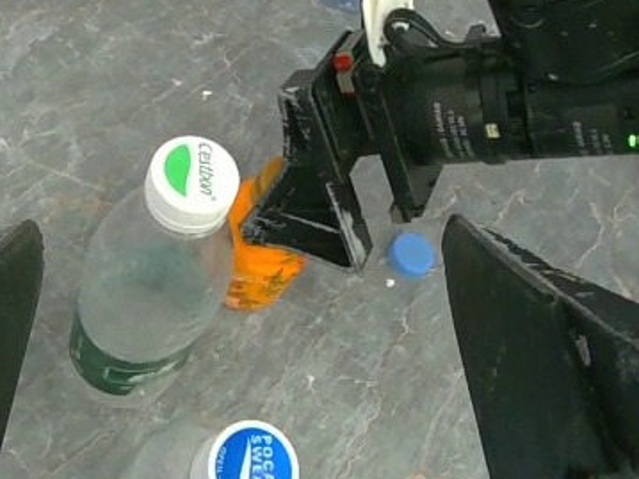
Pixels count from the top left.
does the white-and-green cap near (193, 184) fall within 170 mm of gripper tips yes
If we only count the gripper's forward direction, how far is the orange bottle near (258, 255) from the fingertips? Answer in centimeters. about 13.1 cm
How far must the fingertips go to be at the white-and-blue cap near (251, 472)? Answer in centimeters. about 9.9 cm
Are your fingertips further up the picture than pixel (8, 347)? yes
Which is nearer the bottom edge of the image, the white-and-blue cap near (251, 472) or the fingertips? the white-and-blue cap near (251, 472)
